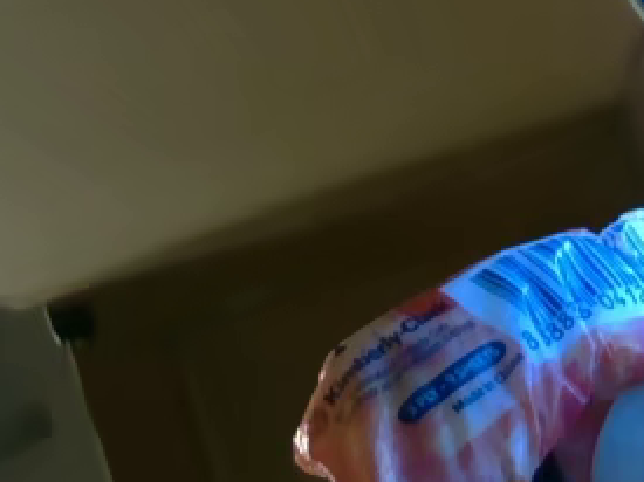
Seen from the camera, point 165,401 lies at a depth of 101.5cm.
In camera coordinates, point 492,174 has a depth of 87.6cm.
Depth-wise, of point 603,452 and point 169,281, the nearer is point 603,452.
